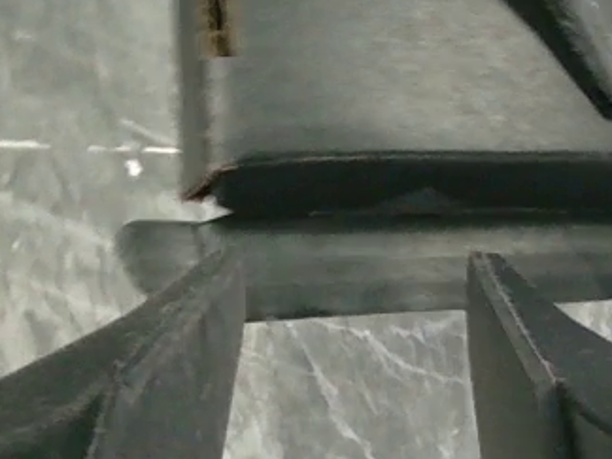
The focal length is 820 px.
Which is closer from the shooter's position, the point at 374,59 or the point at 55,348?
the point at 374,59

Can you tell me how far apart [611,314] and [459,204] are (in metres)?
0.336

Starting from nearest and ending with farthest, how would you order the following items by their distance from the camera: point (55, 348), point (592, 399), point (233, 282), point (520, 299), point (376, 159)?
point (592, 399) < point (520, 299) < point (233, 282) < point (376, 159) < point (55, 348)

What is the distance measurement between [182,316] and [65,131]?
280 millimetres

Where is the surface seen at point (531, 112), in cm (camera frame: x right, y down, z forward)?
(5.3, -2.7, 18.6)

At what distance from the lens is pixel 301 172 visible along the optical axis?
0.174 metres

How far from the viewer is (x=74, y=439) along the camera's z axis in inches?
3.07

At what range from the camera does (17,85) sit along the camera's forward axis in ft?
1.210

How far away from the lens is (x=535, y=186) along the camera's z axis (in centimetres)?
19.4

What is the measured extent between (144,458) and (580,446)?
51 millimetres

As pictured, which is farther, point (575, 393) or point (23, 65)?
point (23, 65)

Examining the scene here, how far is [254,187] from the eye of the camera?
177mm

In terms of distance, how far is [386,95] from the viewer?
178 millimetres

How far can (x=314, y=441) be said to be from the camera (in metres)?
0.408

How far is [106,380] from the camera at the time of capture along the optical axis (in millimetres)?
91

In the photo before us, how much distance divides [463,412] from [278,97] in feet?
1.028

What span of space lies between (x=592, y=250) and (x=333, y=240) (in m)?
0.069

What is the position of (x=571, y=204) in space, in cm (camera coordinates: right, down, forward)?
(6.8, -0.6, 20.4)

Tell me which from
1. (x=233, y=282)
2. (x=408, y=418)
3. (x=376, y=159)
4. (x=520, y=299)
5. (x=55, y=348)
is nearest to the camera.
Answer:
(x=520, y=299)

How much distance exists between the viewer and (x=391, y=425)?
1.395ft

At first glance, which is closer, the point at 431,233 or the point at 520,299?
the point at 520,299

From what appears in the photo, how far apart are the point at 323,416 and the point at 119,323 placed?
1.022 ft

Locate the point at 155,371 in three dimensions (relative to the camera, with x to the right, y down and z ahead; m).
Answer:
(-0.018, 0.017, 0.102)
